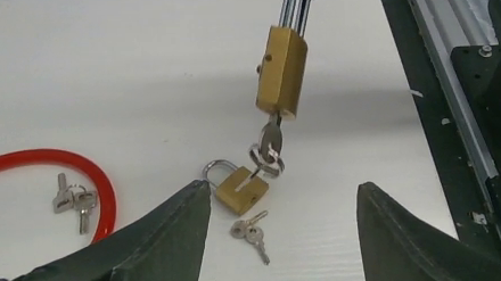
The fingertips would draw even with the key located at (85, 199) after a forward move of 118 millimeters.
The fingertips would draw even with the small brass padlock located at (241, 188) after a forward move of 124 millimeters.
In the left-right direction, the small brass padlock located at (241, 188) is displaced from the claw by 38 millimeters left.
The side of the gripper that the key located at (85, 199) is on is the left.
